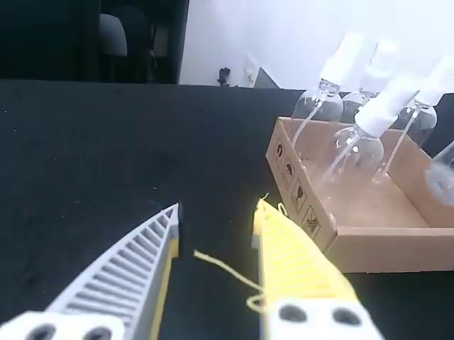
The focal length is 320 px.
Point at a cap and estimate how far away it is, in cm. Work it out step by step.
Location: (339, 64)
Endpoints: (335, 52), (354, 62)
Size in the image = sqrt((354 - 335)^2 + (62 - 52)^2) = 21 px
Real size ≈ 1.7 cm
Depth = focal length * real size / size in the image = 320 * 1.7 / 21 = 25.9 cm
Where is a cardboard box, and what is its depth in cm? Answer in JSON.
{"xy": [399, 230], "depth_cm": 24.0}
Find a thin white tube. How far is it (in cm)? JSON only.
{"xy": [418, 108], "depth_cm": 30.5}
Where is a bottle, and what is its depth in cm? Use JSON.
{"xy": [379, 70], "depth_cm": 26.2}
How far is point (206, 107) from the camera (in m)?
0.456
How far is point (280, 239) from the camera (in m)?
0.111
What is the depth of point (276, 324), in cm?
7.4
